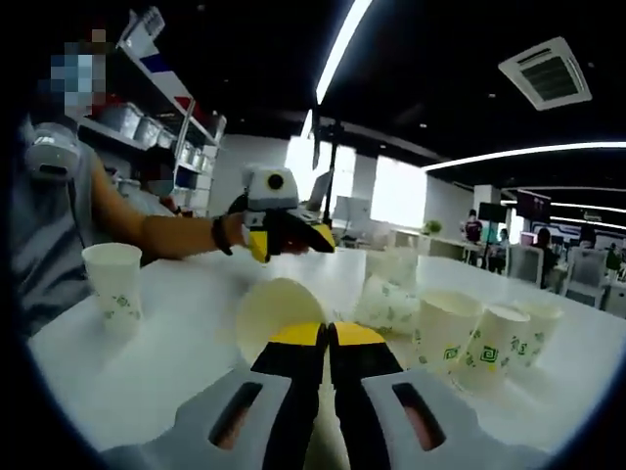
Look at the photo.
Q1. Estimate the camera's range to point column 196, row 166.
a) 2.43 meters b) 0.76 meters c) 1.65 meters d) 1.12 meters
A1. a) 2.43 meters

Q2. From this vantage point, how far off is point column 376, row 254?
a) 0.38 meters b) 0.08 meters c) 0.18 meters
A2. a) 0.38 meters

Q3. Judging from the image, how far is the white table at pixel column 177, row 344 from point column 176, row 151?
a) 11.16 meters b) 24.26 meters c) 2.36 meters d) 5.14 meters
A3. c) 2.36 meters

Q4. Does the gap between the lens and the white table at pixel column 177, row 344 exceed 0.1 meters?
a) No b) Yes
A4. b) Yes

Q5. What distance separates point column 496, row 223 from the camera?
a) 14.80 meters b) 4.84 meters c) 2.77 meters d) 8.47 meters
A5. c) 2.77 meters

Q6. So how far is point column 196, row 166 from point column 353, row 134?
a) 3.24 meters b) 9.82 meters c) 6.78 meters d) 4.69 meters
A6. a) 3.24 meters

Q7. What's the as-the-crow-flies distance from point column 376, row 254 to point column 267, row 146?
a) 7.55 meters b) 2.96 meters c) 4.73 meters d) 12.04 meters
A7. c) 4.73 meters

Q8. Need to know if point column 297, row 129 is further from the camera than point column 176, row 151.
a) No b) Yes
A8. b) Yes

